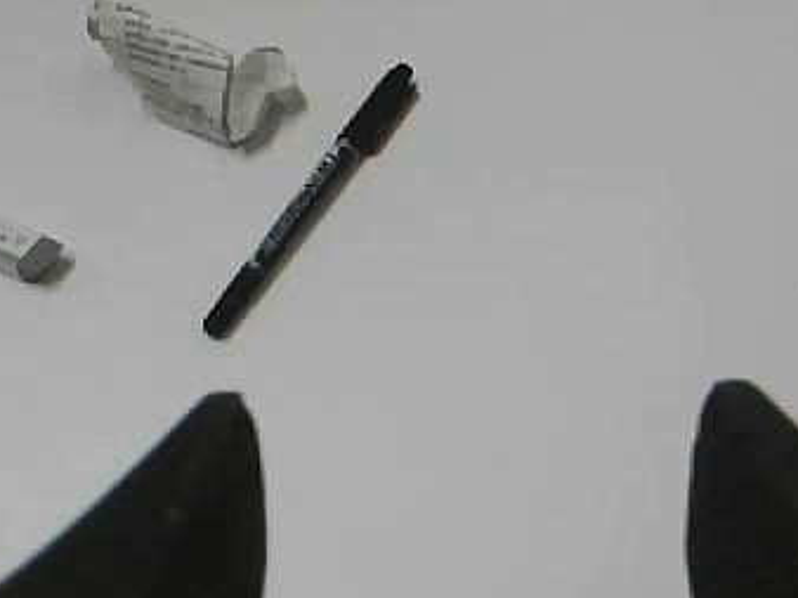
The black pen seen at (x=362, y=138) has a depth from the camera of 0.437 m.
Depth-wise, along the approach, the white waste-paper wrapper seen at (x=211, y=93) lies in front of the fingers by 0.313 m.
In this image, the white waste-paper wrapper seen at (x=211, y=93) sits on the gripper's left.
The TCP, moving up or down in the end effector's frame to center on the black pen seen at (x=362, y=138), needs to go 0.073 m down.
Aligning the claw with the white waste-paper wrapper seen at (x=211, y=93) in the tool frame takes 0.095 m to the left and 0.055 m down.
